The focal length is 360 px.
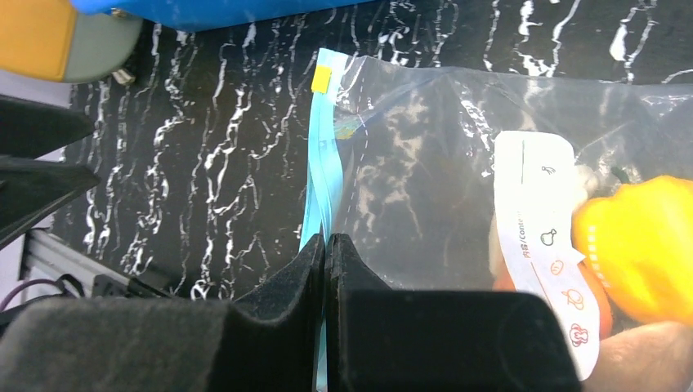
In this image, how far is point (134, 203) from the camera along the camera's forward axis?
0.511 metres

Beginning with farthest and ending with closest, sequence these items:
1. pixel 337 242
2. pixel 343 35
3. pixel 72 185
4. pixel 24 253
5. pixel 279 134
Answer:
pixel 24 253 > pixel 279 134 > pixel 343 35 > pixel 72 185 > pixel 337 242

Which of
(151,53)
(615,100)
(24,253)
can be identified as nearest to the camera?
(615,100)

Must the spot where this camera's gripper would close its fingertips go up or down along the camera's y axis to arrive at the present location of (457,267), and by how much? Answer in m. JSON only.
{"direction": "down", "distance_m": 0.041}

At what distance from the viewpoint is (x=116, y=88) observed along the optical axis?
53.9 centimetres

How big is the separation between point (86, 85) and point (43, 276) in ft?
1.127

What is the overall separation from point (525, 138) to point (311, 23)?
25.3 cm

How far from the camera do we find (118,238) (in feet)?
1.723

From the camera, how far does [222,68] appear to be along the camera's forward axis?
0.442 m

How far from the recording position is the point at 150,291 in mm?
490

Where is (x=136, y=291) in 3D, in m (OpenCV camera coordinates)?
(-0.300, 0.131, 0.503)

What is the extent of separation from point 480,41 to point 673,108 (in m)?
0.149

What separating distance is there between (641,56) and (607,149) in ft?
0.229

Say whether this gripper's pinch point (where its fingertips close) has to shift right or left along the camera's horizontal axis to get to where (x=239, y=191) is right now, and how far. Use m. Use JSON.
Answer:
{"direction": "left", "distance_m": 0.121}

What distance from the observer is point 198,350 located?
34mm

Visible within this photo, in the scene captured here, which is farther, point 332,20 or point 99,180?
point 332,20

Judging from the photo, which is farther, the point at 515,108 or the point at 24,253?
the point at 24,253

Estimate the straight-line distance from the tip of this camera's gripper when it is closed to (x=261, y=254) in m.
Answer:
0.276

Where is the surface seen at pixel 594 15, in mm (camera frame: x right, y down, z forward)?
(192, -143, 272)

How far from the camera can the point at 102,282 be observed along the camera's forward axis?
533mm

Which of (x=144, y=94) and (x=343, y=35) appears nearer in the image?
(x=343, y=35)

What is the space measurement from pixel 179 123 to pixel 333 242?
420 mm

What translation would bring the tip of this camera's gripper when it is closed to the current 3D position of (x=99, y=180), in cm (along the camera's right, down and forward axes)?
(-12.4, -2.8, 3.8)

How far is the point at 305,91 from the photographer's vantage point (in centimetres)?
38.7

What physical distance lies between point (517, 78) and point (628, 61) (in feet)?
0.245

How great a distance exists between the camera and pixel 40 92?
58.8 cm

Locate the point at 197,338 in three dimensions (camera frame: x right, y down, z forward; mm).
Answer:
(-14, 13, 34)
